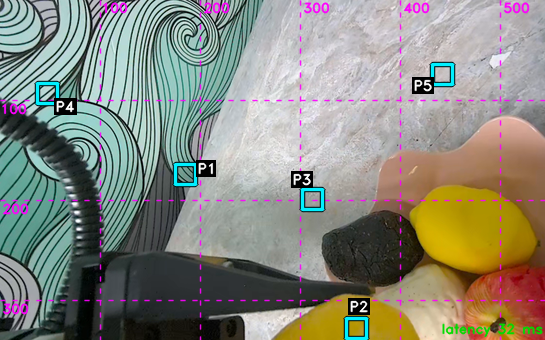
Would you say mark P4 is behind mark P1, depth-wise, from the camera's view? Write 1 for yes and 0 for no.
0
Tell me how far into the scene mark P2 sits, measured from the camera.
Mark P2 sits about 8.3 centimetres away.
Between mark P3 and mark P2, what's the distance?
The distance is about 34.9 centimetres.
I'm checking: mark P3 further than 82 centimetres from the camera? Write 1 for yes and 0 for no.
0
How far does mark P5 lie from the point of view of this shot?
Close to 33.7 centimetres.
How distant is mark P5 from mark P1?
Best guess: 58.4 centimetres.
